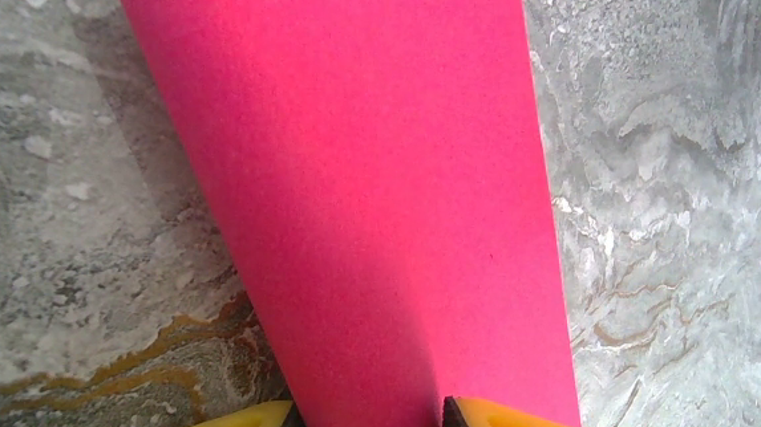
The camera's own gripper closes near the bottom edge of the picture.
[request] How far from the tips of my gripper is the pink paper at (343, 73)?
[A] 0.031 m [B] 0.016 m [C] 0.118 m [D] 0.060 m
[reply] D
